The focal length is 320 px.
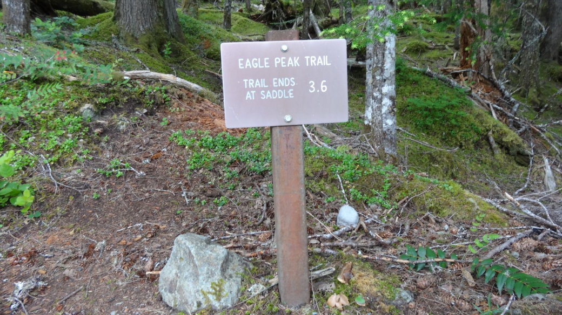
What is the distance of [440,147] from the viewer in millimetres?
6246

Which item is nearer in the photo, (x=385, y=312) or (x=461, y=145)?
(x=385, y=312)

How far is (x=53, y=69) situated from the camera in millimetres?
4281

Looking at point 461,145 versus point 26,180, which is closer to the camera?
point 26,180

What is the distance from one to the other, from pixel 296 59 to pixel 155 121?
330 cm

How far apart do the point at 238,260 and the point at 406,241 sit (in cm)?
158

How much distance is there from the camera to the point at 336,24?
1251 cm

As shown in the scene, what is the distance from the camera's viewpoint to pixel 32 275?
104 inches

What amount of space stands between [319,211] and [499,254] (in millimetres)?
1639

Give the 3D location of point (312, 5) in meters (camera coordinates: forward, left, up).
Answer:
(12.71, -1.25, 6.06)

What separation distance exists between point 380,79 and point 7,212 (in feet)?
14.7

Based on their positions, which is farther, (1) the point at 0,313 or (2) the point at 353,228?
(2) the point at 353,228

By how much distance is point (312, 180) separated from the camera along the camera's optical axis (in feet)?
12.6

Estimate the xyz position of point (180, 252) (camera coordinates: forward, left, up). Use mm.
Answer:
(2467, 772, -735)

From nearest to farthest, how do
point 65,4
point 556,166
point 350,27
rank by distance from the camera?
point 350,27
point 556,166
point 65,4

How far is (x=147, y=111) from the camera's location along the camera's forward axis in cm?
473

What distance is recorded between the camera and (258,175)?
13.0ft

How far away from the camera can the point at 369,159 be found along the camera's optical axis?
4.51m

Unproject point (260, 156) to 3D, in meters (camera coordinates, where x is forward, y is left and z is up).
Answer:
(4.20, 0.27, 0.02)

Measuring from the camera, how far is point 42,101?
13.5ft

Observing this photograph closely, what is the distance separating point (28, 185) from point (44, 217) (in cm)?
36

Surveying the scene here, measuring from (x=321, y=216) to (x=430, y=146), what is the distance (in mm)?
3416

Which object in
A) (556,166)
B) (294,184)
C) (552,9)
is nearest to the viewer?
(294,184)
